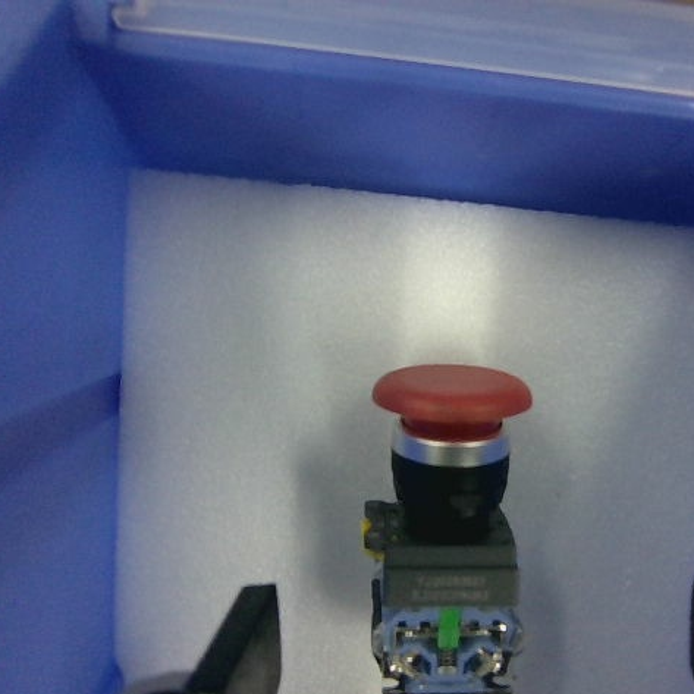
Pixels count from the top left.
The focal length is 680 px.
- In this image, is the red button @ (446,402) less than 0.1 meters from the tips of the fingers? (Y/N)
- Y
